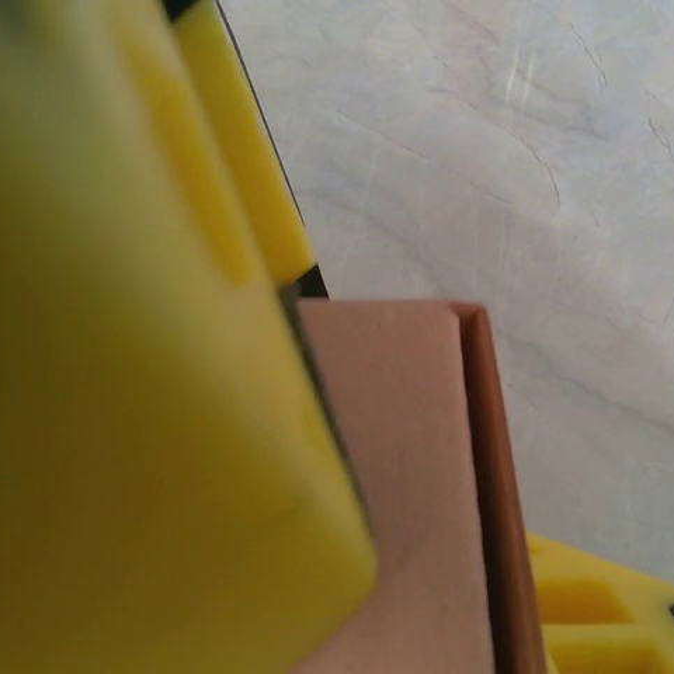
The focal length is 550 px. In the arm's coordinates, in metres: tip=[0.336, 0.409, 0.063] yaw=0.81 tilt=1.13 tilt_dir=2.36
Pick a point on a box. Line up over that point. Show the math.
Box: at (409, 371)
Spot straight below the gripper: (416, 547)
Gap right in the image: about -0.002 m
Gap up in the image: about 0.013 m
Image right, in the arm's axes = (cos(yaw), sin(yaw)) = (cos(0.81), sin(0.81)) = (0.689, 0.724)
Image up, in the arm's axes = (-sin(yaw), cos(yaw)) = (-0.724, 0.689)
Move = gap right * image right + gap up * image up = -0.002 * (0.689, 0.724) + 0.013 * (-0.724, 0.689) = (-0.011, 0.008) m
New position = tip + move = (0.336, 0.409) + (-0.011, 0.008) = (0.325, 0.417) m
Length of the move = sqrt((-0.011)^2 + 0.008^2) = 0.014 m
Lined up already (within 0.02 m)? 0.014 < 0.02, so yes
